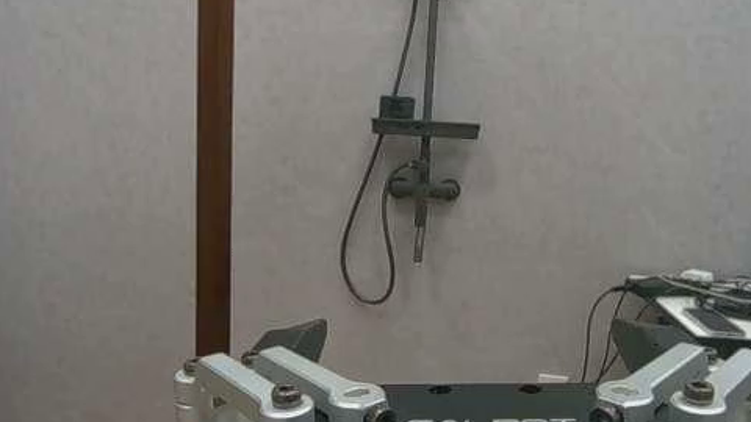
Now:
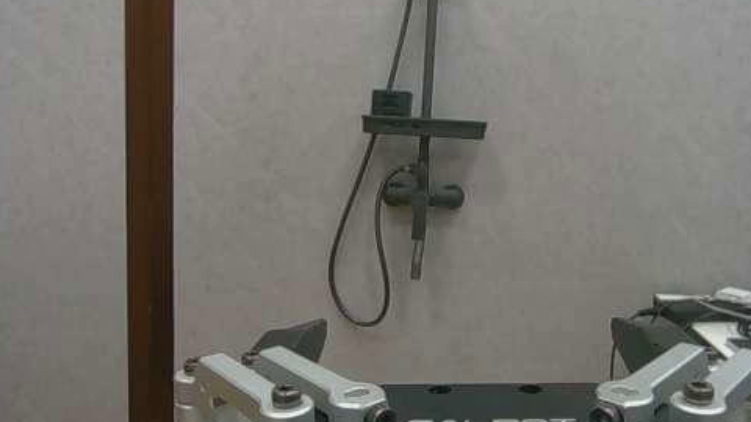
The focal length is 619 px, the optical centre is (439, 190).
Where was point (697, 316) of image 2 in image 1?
[660, 291]
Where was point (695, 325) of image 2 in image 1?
[659, 299]
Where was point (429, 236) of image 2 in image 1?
[429, 224]
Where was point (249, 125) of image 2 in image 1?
[270, 126]
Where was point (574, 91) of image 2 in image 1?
[557, 97]
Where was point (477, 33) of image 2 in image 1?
[472, 46]
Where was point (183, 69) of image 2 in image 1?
hidden
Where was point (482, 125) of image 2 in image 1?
[476, 127]
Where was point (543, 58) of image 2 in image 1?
[530, 68]
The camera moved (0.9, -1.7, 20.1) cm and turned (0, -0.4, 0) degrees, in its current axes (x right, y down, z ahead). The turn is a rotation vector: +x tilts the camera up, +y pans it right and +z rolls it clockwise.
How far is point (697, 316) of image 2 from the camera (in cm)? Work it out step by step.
Same point in image 1: (660, 291)
Lens distortion: small
With the camera's turn undone = (660, 291) rotated by (0, 0.4, 0) degrees = (665, 291)
Parallax in x = 665 - 697 = -32 px
Pixels from centre = 665 - 439 = 226 px
Depth = (focal length * move right - pixels from centre * move ahead) / parallax = (619 * 0.9 - 226 * 20.1) / (-32) = (557.1 - 4542.6) / (-32) = -3985.5 / (-32) = 124.5 cm
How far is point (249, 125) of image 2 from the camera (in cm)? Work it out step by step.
Same point in image 1: (270, 126)
Lens distortion: small
With the camera's turn undone = (270, 126) rotated by (0, 0.4, 0) degrees = (275, 126)
Parallax in x = 275 - 249 = 26 px
Pixels from centre = 275 - 439 = -164 px
Depth = (focal length * move right - pixels from centre * move ahead) / parallax = (619 * 0.9 - (-164) * 20.1) / 26 = (557.1 - (-3296.4)) / 26 = 3853.5 / 26 = 148.2 cm
